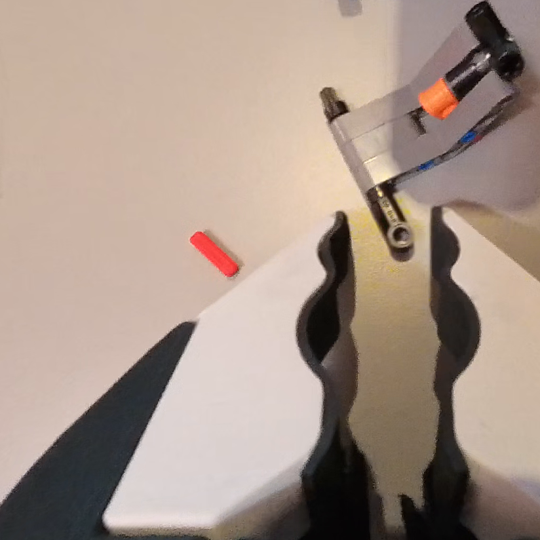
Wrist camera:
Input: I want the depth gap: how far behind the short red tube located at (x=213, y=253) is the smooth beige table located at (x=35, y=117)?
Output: Around 0.025 meters.
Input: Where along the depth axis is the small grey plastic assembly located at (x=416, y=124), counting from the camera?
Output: Around 0.148 meters.
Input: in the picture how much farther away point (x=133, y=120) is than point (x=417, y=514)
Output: Around 0.039 meters.
